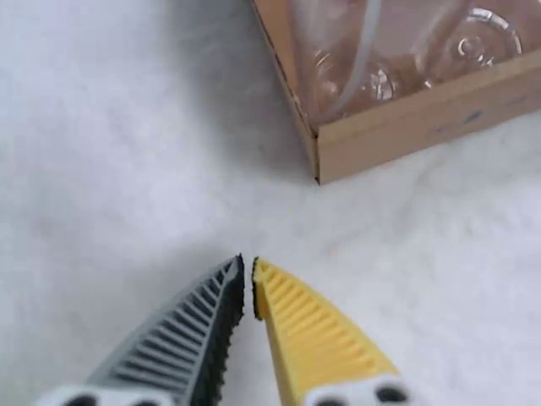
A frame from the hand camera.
Need the camera-distance difference: the spot at pixel (x=428, y=155) minus the spot at pixel (x=150, y=369). (Unit: inches)
=> About 3.6 inches.
How far off is the spot at pixel (x=253, y=329) from whoever took this picture? (Unit: inches)
=> Looks like 6.7 inches.
Depth estimate for the spot at pixel (x=519, y=279), please. (Unit: inches)
=> It's 6.4 inches away.
Find the real distance, not the image one, between the spot at pixel (x=201, y=47) and the spot at pixel (x=232, y=274). (Unit: inches)
=> Best guess: 5.2 inches.
Please report the distance between the lens and the spot at pixel (x=134, y=77). (Unit: inches)
=> Depth: 8.0 inches.
